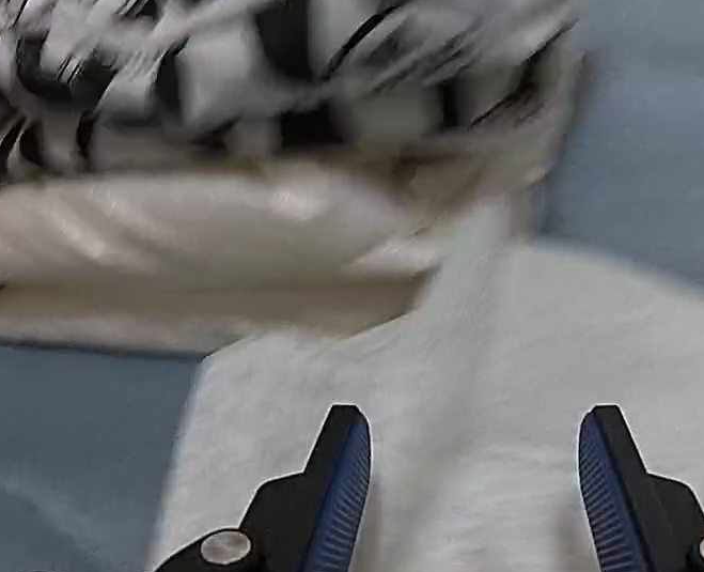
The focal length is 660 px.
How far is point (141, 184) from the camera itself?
206 mm

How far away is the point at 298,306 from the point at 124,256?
6.3 centimetres

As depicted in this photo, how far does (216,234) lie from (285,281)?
0.03 m

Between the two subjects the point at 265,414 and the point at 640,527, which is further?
the point at 265,414

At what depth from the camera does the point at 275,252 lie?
0.20m

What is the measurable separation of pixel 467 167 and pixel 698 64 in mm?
242

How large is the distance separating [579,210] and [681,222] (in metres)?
0.05

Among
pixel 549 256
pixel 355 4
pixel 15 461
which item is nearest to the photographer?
pixel 355 4

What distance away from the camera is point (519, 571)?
14.3 cm

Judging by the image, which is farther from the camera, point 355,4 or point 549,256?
point 549,256

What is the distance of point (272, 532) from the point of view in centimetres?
8.4

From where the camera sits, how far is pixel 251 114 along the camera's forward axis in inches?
7.09

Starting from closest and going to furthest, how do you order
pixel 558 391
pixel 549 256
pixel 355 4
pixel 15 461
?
pixel 355 4, pixel 558 391, pixel 549 256, pixel 15 461

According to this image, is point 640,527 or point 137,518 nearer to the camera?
point 640,527

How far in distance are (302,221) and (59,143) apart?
0.09 m

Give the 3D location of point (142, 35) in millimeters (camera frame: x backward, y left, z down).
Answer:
(-183, 66, -74)

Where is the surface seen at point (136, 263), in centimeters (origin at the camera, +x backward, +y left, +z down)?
(-21.9, 7.5, -0.7)

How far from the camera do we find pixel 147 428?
9.45 inches

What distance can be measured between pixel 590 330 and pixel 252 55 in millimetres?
121

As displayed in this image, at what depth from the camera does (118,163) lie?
20.7cm

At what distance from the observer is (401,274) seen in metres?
0.21

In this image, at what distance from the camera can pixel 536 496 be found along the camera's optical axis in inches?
6.08

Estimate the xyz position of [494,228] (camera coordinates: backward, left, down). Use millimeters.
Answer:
(-205, -45, -18)
